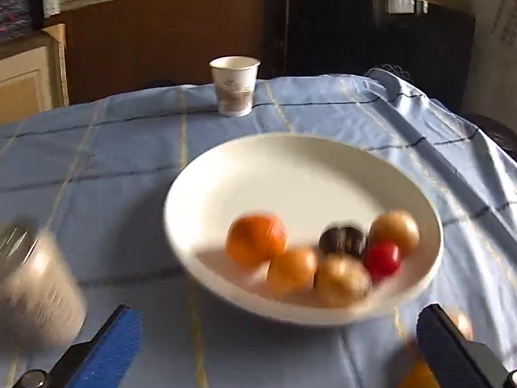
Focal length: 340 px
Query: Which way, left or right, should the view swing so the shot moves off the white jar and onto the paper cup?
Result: right
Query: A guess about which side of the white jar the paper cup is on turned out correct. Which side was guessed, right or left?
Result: right
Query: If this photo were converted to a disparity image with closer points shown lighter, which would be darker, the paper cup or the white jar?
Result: the paper cup
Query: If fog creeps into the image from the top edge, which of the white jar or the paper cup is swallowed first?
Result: the paper cup
